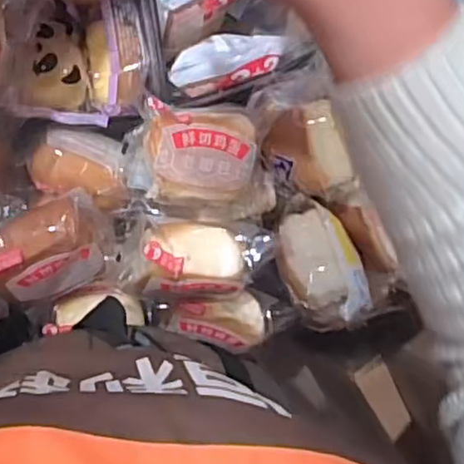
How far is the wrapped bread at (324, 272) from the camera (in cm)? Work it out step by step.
Edge pixels: (301, 201), (359, 322)
Physical size ~ 11.6 cm
Apparent size = sqrt((359 - 301)**2 + (322 - 201)**2) = 134 px
Focal length ~ 660 px
Depth = focal length * physical size / apparent size = 660 * 11.6 / 134 = 57.1 cm
